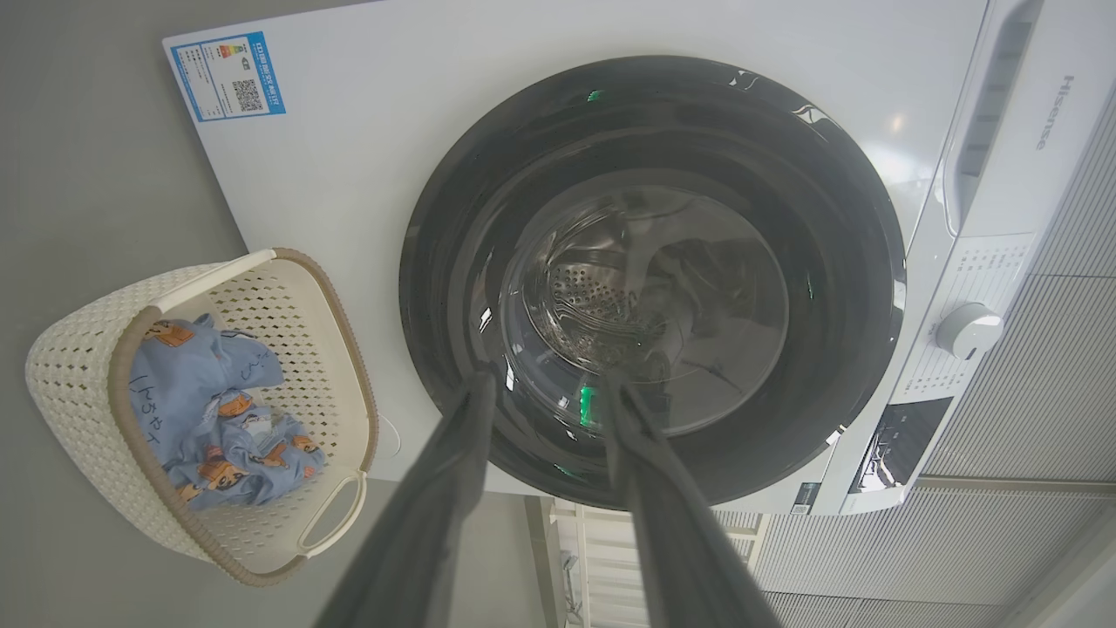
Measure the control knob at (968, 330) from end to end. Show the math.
Real size ≈ 5.3 cm
Edge pixels: (952, 354), (985, 307)
Apparent size = √((985 - 952)² + (354 - 307)²) = 57 px
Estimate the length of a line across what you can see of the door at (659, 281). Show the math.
Real size ≈ 46.0 cm
Edge pixels: (398, 295), (904, 268)
Apparent size = √((904 - 398)² + (295 - 268)²) = 507 px
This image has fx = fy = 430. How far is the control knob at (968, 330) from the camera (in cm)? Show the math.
Depth = focal length · real size / apparent size = 430 · 5.3 / 57 = 40.0 cm
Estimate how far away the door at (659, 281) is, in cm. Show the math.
Depth = focal length · real size / apparent size = 430 · 46.0 / 507 = 39.0 cm
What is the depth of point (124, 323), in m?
0.279
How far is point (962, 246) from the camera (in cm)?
37.5
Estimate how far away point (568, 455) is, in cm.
53.0
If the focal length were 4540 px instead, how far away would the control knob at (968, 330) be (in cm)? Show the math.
Depth = focal length · real size / apparent size = 4540 · 5.3 / 57 = 422.1 cm
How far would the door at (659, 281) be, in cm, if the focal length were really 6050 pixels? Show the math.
Depth = focal length · real size / apparent size = 6050 · 46.0 / 507 = 548.9 cm
